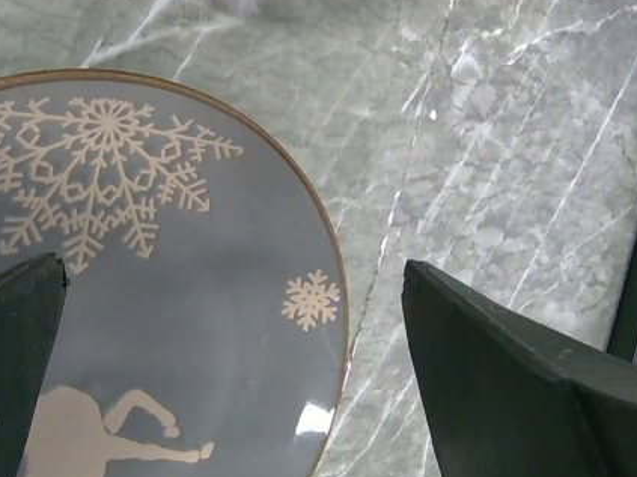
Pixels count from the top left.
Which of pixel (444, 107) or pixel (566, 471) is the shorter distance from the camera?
Pixel (566, 471).

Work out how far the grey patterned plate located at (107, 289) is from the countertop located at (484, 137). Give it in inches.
Approx. 8.8 inches.

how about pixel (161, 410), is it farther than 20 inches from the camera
No.

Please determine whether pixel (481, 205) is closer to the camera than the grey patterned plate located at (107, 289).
No.

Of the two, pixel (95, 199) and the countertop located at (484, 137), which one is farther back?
The countertop located at (484, 137).

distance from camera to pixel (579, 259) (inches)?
Approx. 16.8 inches.

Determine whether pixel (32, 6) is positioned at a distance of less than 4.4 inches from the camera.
No.

